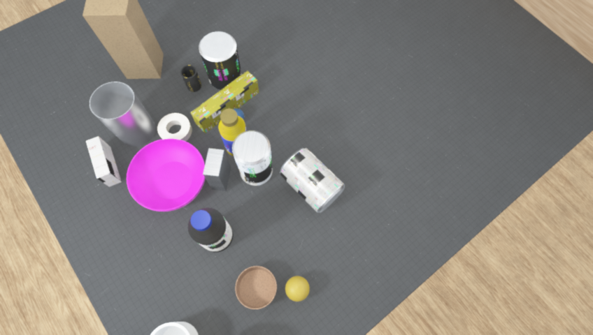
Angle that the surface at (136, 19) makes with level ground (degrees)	90°
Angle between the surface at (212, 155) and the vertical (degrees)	90°
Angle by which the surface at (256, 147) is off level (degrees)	0°
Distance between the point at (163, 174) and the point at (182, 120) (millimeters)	119mm
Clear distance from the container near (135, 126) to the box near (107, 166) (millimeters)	24mm
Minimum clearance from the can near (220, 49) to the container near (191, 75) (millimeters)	18mm
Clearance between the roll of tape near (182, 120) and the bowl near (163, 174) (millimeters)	10mm
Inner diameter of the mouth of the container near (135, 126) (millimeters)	77mm
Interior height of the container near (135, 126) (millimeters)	117mm
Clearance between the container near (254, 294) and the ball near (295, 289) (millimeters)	16mm
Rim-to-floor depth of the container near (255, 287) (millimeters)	27mm
